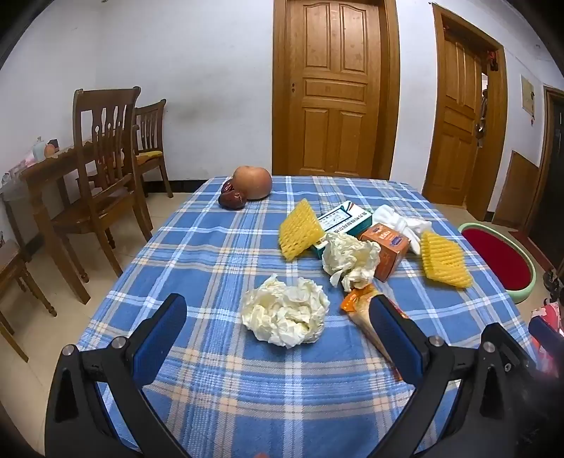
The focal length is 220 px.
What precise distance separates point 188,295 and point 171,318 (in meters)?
0.134

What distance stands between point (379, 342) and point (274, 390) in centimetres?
9.6

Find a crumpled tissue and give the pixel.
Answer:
(283, 315)

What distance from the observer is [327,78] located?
144.5cm

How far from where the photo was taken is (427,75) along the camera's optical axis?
1.063 metres

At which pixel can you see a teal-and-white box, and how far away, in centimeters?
(341,220), 27.6 centimeters

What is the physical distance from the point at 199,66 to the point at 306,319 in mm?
1950

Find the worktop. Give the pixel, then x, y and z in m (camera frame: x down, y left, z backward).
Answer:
(218, 254), at (0.027, 0.078, -0.272)

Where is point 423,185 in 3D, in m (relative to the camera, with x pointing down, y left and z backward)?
(-0.424, -1.269, -1.572)

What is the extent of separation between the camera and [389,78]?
3.886ft

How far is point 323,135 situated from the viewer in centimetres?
172.8

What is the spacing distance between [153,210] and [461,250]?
78.37 inches

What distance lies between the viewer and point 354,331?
6.85 inches

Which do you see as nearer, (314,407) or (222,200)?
(314,407)

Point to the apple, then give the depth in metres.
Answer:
[251,181], 0.386 metres

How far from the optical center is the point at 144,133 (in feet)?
5.053

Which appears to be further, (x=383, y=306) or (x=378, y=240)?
(x=378, y=240)

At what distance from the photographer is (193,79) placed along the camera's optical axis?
135.6 cm

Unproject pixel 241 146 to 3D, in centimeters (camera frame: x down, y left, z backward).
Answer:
(-71.2, 31.2, -165.2)

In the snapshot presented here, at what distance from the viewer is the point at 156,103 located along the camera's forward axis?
141.8 cm

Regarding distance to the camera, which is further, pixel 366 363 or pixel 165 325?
pixel 366 363
